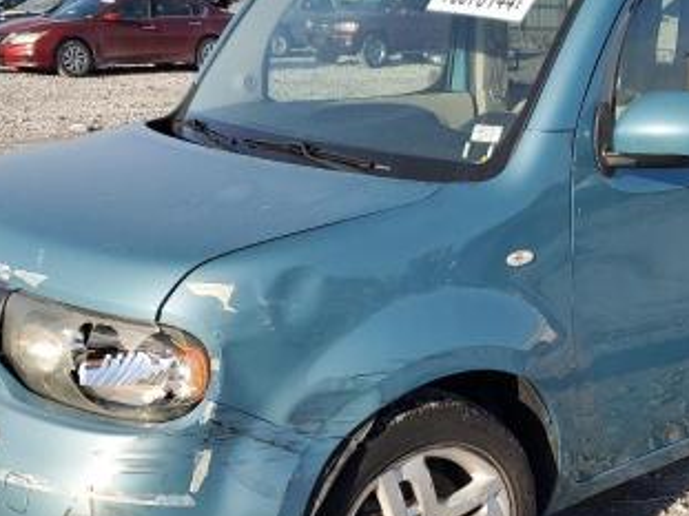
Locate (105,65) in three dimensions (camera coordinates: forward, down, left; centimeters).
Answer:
(1959, -330, 408)

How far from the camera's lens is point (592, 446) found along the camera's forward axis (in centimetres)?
300

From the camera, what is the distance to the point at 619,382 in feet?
9.84

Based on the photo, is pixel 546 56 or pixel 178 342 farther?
pixel 546 56

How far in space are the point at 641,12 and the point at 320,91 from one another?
1010 millimetres

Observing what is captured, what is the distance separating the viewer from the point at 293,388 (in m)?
2.41

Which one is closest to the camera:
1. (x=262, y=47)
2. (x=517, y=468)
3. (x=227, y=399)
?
(x=227, y=399)

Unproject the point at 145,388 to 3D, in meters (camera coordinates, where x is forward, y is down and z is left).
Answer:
(2.40, 0.28, 0.42)

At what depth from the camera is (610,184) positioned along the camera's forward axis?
114 inches

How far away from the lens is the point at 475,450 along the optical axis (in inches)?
108

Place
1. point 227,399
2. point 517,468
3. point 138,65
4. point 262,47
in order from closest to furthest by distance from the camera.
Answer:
point 227,399
point 517,468
point 262,47
point 138,65

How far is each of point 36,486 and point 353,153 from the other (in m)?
1.21

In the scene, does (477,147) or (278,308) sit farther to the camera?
(477,147)

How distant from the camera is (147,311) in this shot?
2371 mm

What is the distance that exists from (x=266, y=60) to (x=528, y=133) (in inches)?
48.0

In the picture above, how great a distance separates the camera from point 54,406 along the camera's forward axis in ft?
8.10

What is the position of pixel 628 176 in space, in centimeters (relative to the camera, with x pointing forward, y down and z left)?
(293, -22, -77)

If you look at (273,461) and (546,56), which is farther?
(546,56)

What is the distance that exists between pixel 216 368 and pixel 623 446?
134 cm

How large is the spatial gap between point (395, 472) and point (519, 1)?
1369 millimetres

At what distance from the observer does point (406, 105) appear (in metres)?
3.23

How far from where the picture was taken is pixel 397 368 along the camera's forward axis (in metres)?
2.50

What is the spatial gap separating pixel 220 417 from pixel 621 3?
1567 millimetres
